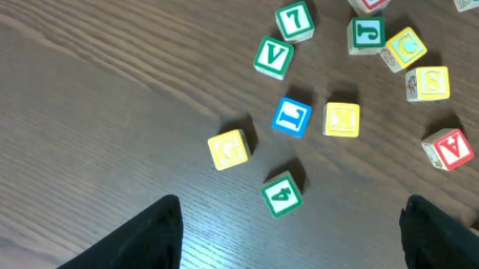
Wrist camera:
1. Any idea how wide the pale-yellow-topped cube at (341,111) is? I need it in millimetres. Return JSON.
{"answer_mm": 32}
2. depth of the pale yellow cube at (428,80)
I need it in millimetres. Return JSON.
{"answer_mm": 316}
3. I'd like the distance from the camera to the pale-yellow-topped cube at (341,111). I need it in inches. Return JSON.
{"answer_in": 12.3}
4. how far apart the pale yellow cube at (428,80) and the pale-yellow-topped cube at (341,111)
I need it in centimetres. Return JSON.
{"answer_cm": 8.6}
